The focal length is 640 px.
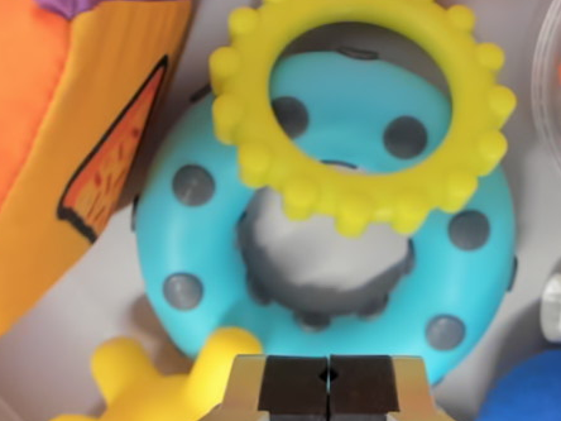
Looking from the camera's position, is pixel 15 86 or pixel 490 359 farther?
pixel 490 359

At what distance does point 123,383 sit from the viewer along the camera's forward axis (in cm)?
16.6

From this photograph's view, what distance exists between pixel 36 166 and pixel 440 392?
0.444 feet

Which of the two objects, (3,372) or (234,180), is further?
(3,372)

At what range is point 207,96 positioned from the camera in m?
0.156

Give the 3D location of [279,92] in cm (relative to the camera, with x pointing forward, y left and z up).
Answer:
(14.4, 0.0, 2.6)

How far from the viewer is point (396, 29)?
0.149 meters

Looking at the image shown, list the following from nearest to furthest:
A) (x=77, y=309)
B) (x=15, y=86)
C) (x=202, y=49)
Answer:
1. (x=15, y=86)
2. (x=202, y=49)
3. (x=77, y=309)

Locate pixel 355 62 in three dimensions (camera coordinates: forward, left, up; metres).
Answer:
(0.146, -0.017, 0.034)

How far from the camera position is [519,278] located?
0.178 metres

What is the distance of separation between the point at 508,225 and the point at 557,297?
3.3 centimetres

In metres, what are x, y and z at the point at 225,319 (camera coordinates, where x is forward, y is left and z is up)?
(0.164, 0.014, -0.028)

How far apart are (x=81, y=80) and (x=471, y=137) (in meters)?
0.079

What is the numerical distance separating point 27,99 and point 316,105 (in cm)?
6.4

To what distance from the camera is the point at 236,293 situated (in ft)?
0.545

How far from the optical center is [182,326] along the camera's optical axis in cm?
16.4

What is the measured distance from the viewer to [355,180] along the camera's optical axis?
0.132 m

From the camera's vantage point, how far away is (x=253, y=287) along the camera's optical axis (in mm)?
175

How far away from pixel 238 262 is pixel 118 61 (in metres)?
0.066

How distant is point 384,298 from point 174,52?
0.085m

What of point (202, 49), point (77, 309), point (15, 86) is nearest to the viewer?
point (15, 86)

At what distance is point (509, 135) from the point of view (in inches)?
6.53
